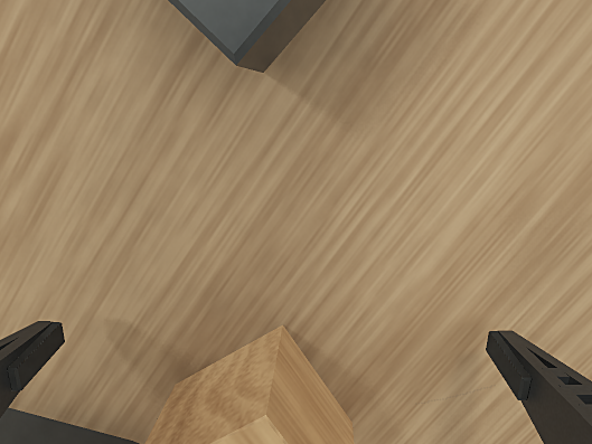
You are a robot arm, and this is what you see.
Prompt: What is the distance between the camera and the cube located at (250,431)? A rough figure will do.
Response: ~96 millimeters

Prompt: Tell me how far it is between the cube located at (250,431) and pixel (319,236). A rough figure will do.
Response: ~52 millimeters

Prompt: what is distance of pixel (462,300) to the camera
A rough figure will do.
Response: ~127 millimeters

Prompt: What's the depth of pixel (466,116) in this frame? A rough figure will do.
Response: ~113 millimeters

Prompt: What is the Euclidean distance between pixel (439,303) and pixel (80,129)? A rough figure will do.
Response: ~107 millimeters

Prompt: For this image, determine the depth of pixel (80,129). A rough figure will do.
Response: ~120 millimeters

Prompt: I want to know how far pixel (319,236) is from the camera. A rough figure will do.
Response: ~124 millimeters

